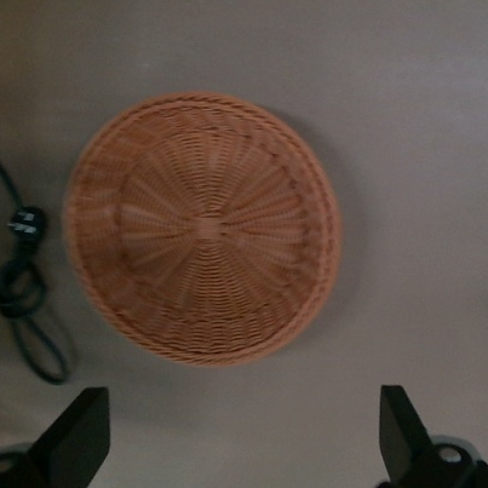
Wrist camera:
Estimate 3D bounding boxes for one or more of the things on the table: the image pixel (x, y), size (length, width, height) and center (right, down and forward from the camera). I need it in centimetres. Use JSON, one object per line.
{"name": "brown wicker basket", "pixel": [201, 227], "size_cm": [28.3, 28.1, 5.8], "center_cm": [-4.0, -1.6, 52.4]}

